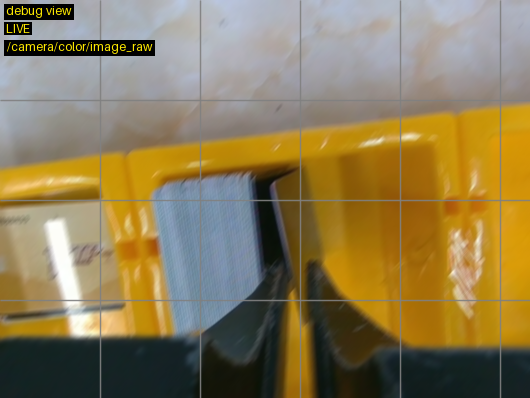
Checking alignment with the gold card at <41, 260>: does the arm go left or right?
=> Left.
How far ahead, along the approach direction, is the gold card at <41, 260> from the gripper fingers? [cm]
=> 3 cm.
